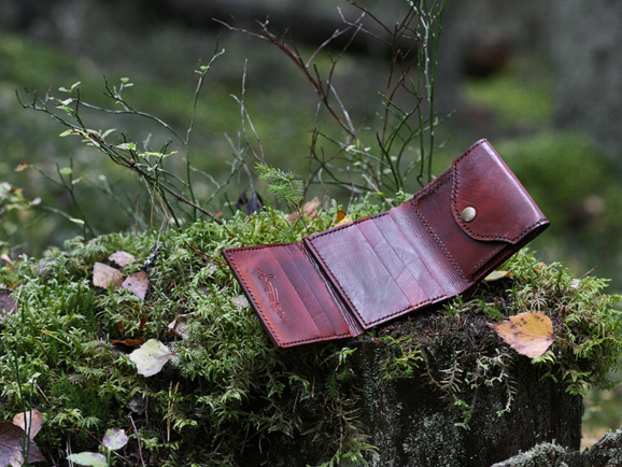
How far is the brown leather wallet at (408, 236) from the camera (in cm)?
155.8
